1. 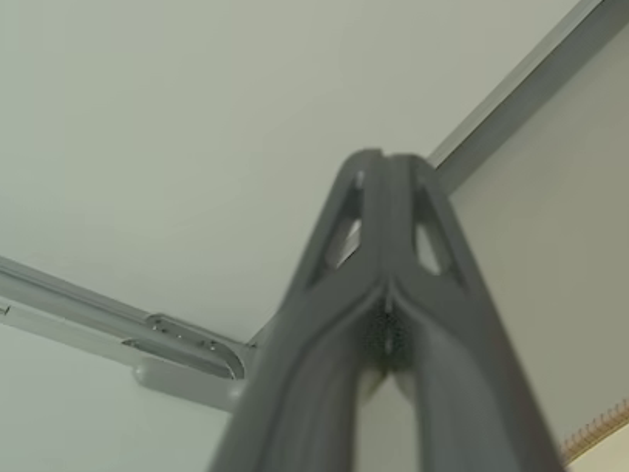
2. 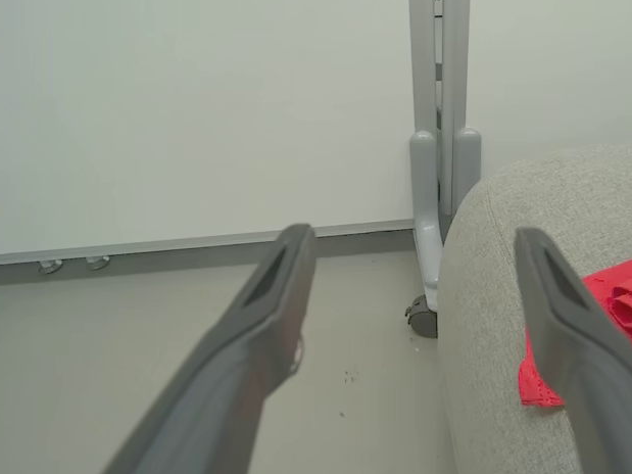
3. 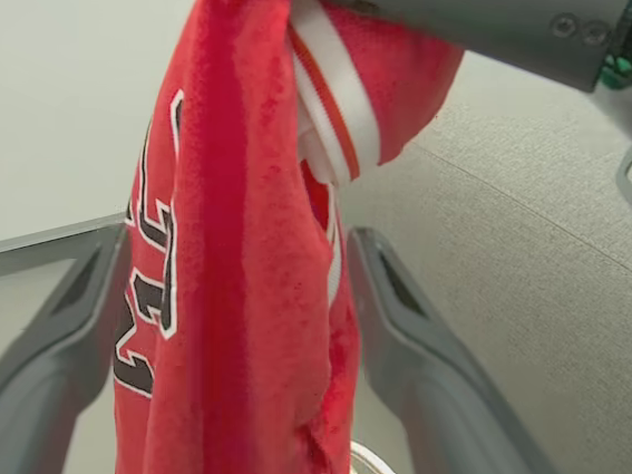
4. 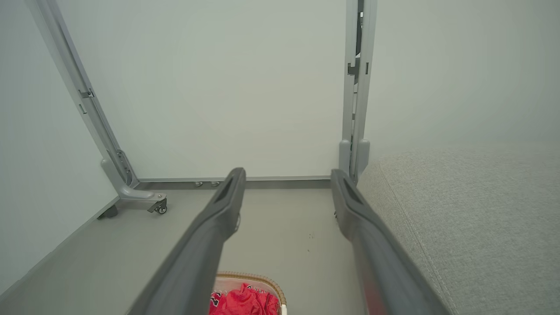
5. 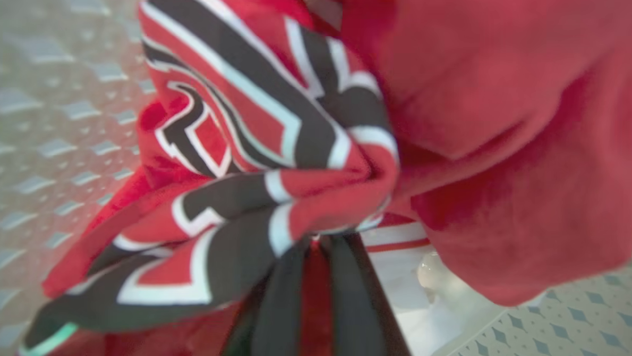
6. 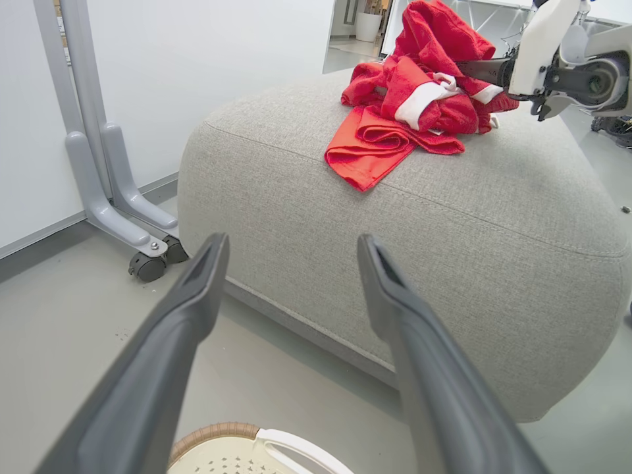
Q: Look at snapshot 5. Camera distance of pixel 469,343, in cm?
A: 17.4 centimetres
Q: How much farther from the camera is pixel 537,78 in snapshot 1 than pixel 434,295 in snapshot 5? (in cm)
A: 76.9 centimetres
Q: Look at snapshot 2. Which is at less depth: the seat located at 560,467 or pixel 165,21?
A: the seat located at 560,467
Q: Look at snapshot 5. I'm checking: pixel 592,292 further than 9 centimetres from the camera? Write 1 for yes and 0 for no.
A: 1
